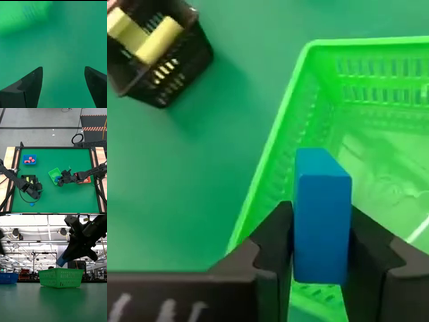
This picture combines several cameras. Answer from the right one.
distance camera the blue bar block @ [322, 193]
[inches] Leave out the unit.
3.0
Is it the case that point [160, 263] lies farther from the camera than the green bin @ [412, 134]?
Yes
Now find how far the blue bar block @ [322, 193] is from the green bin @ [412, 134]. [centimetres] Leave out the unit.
14.4
